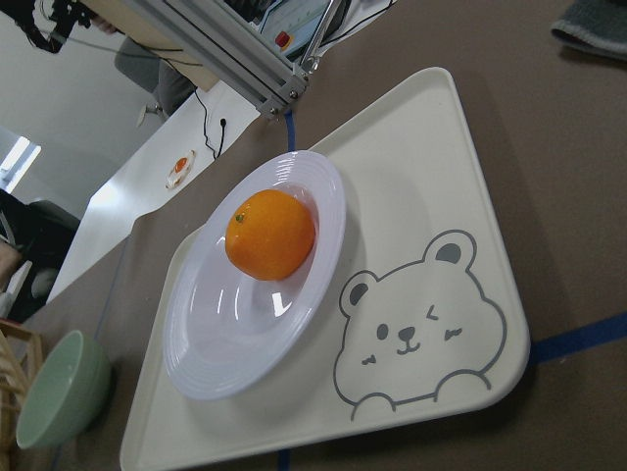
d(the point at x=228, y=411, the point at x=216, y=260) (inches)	6.5
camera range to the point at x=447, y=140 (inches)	12.8
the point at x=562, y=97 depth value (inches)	10.7
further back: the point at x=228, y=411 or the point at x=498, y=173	point at x=228, y=411
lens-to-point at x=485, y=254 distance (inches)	10.2
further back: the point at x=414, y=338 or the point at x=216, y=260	point at x=216, y=260
